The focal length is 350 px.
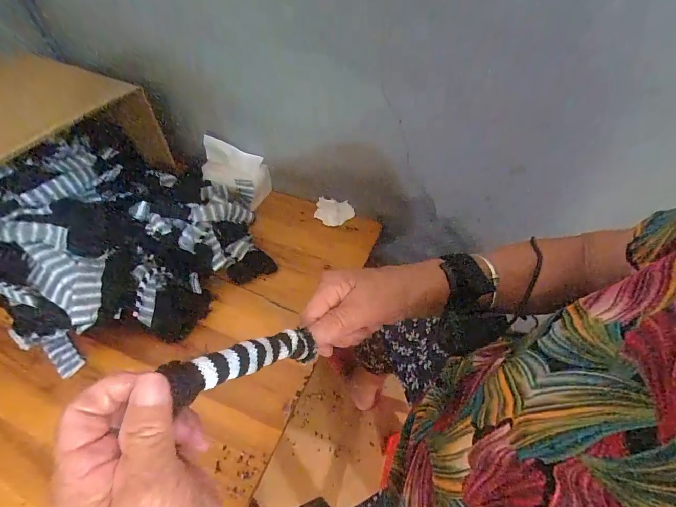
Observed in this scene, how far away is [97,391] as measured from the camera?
191mm

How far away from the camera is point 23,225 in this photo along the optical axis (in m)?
0.499

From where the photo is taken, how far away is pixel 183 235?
585 millimetres

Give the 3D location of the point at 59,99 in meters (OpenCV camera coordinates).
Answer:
(-0.497, -0.274, 0.624)

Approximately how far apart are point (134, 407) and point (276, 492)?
78.2 cm

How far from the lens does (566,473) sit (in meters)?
0.194

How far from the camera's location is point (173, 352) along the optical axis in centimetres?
55.2

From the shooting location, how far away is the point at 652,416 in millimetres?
175

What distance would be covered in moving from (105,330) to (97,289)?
8.7 centimetres

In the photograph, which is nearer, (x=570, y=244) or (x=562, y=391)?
(x=562, y=391)

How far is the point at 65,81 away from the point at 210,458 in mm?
659

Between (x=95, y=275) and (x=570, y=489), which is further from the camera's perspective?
(x=95, y=275)

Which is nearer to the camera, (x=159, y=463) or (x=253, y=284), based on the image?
(x=159, y=463)

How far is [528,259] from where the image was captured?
35.8 centimetres

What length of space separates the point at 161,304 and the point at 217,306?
0.283 feet

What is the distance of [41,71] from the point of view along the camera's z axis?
0.588m

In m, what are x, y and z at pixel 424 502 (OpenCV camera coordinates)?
(0.076, 0.216, 0.305)

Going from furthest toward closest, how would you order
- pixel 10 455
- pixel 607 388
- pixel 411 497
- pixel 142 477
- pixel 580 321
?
pixel 10 455 > pixel 411 497 > pixel 580 321 > pixel 607 388 > pixel 142 477

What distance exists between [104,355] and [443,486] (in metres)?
0.516

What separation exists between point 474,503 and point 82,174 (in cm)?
71.3

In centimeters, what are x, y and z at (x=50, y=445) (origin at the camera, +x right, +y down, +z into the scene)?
(-38.0, 25.4, 46.3)

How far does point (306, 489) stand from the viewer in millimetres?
833

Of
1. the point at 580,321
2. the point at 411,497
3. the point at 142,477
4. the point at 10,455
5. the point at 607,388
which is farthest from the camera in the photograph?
the point at 10,455
